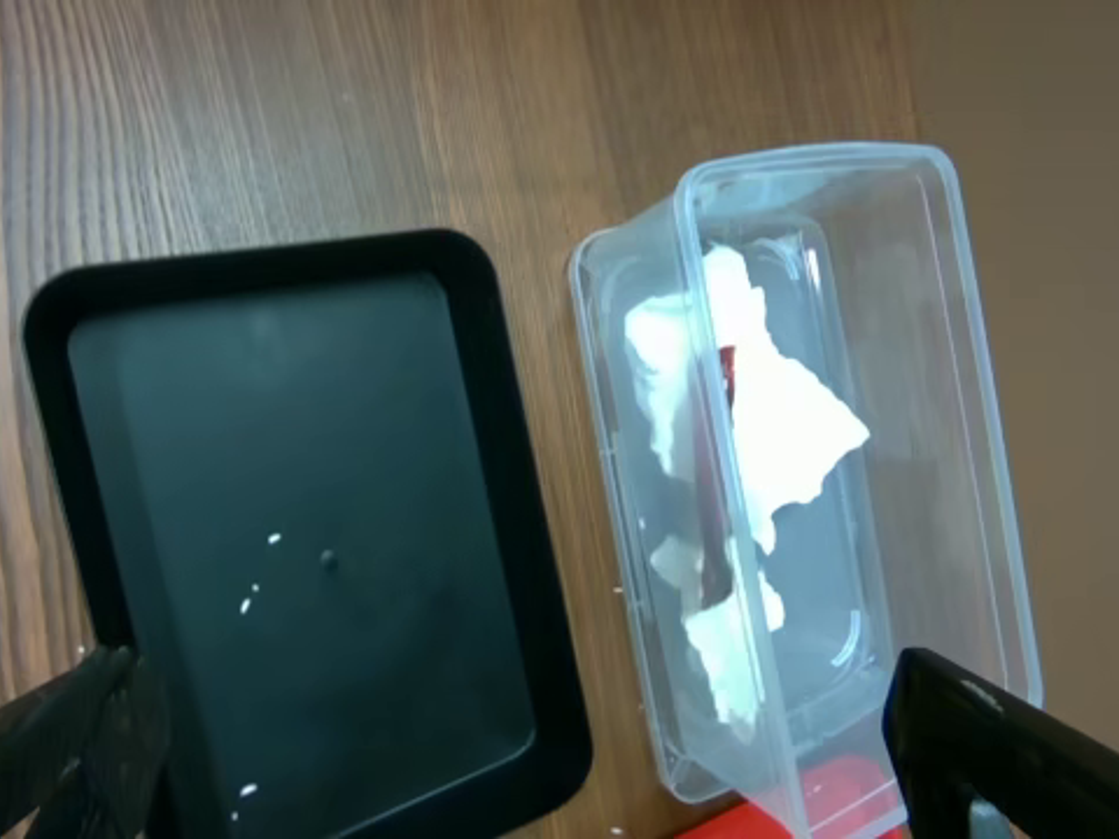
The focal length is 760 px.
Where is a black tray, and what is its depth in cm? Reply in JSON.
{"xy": [278, 392], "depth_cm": 34.0}
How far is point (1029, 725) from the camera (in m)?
0.07
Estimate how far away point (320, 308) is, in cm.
34.9
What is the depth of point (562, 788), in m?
0.36
